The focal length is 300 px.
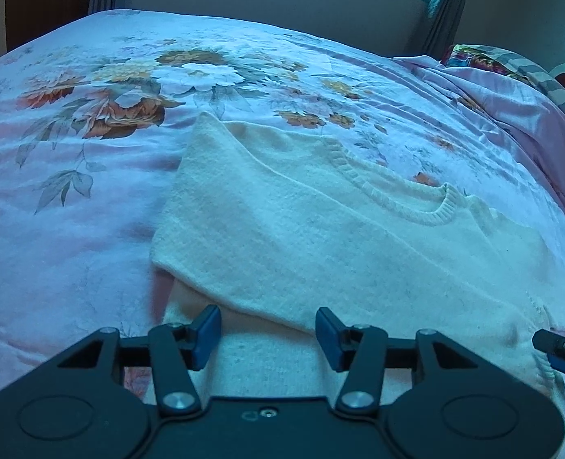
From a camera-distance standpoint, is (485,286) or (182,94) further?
(182,94)

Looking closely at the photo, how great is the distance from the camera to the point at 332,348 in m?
0.110

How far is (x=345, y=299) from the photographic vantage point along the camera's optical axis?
0.178m

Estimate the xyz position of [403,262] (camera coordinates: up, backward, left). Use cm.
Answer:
(-2.4, -21.6, -9.2)

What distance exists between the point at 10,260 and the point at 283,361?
0.191 m

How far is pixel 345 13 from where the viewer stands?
53.77 inches

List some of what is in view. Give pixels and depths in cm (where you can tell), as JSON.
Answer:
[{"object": "pink floral sheet", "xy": [73, 128], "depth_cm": 25.0}, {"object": "crumpled pink cover", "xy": [521, 120]}, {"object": "small cream knit sweater", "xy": [318, 242], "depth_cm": 20.7}]

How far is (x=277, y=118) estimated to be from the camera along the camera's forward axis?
0.327m

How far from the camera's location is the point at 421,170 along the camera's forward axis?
350 mm

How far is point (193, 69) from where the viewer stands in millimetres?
406

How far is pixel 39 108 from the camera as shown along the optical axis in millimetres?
263

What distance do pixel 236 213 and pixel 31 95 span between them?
1.215ft

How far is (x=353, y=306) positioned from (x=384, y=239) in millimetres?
74

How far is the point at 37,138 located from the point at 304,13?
64.04 inches

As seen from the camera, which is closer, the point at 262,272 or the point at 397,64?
the point at 262,272

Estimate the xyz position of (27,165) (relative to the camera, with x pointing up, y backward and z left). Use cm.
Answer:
(6.3, -20.3, 23.6)

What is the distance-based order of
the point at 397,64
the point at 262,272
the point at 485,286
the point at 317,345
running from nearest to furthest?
the point at 317,345 → the point at 262,272 → the point at 485,286 → the point at 397,64

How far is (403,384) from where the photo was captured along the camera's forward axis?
14.9 centimetres
